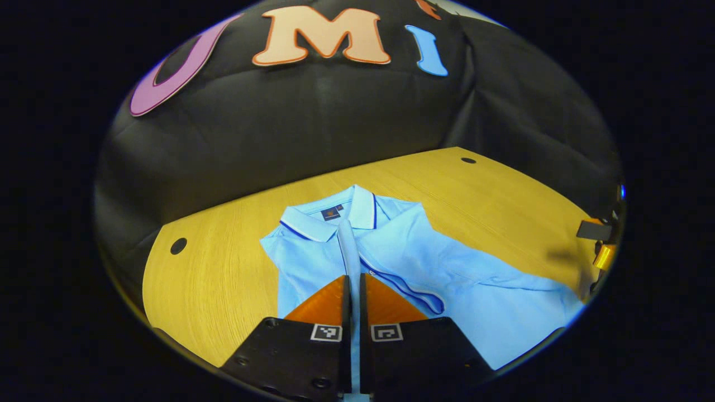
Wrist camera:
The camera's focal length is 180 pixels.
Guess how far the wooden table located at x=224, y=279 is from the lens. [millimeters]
Roughly 167 mm.
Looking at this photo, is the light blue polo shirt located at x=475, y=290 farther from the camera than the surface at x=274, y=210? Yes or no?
No.
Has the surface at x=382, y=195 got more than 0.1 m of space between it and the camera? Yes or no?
Yes.
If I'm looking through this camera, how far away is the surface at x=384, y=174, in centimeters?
Roughly 40.2 cm.
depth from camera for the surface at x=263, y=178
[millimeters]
Roughly 366 mm.
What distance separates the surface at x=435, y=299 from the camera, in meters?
Roughly 0.136 m.
